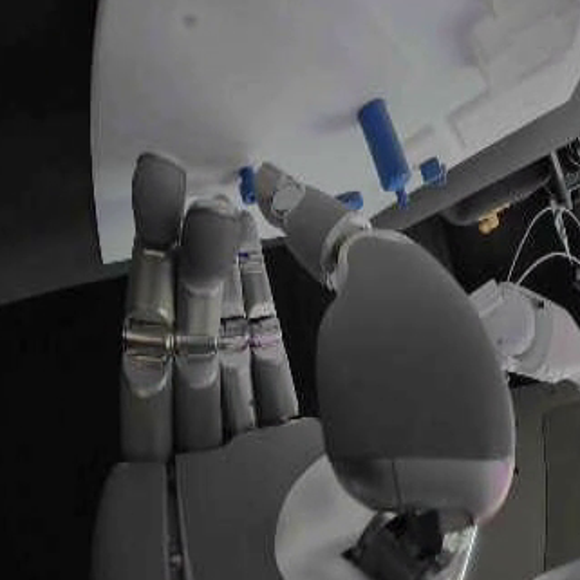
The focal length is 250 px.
Question: How far into the scene is the spot at pixel (420, 76), counting from the camera?
Answer: 4.3 inches.

Question: Please determine how far apart the spot at pixel (208, 111) and the spot at pixel (143, 76) are.
Answer: 1.3 inches.

Question: Would you say the spot at pixel (226, 44) or the spot at pixel (262, 150) is farther from the camera?
Answer: The spot at pixel (262, 150).

Question: closest to cam between the spot at pixel (143, 76) and the spot at pixel (208, 111)?
Answer: The spot at pixel (143, 76).

Question: Now find how far the spot at pixel (355, 188) is from the spot at pixel (262, 150).
Answer: 5.9 inches.

Question: How far into the scene is the spot at pixel (223, 102), counting from the camera?
Answer: 3.5 inches.

Question: Let me know whether the spot at pixel (355, 188) is farther from the camera than 6 inches. Reply YES or NO.
Answer: YES.

Question: Tell me how far it is between the spot at pixel (420, 76) and the spot at pixel (223, 102).
Answer: 4.5 inches.

